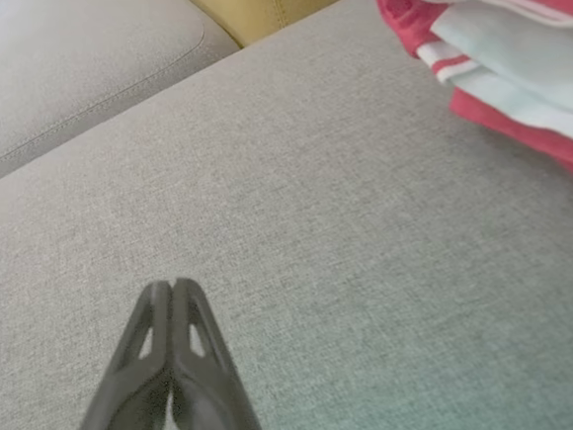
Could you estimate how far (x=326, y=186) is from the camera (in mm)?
214

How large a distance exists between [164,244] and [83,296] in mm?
43

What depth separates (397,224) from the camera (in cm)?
18.8

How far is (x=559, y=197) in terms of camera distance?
0.181 metres

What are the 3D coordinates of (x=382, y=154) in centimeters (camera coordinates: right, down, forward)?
(3.8, -2.4, 22.0)

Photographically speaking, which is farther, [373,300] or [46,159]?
[46,159]

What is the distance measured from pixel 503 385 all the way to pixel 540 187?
0.075 m

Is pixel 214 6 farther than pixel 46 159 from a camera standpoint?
Yes

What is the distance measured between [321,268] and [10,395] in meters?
0.131

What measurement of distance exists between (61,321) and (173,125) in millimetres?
155

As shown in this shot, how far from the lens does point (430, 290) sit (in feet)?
0.545

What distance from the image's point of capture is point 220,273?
0.192 metres

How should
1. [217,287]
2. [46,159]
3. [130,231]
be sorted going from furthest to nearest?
[46,159]
[130,231]
[217,287]

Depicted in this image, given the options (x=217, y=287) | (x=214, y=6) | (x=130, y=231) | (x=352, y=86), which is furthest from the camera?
(x=214, y=6)

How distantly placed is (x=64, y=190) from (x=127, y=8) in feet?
1.716

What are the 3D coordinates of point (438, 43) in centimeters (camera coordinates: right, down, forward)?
(5.0, -5.8, 18.8)

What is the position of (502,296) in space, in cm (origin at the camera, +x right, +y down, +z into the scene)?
(6.2, 2.4, 16.0)

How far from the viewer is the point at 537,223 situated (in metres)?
0.175

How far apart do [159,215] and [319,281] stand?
9.2cm

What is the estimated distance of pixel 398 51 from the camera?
0.286 meters

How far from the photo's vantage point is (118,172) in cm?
27.8

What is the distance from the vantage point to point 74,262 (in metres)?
0.222

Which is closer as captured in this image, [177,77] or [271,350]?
[271,350]
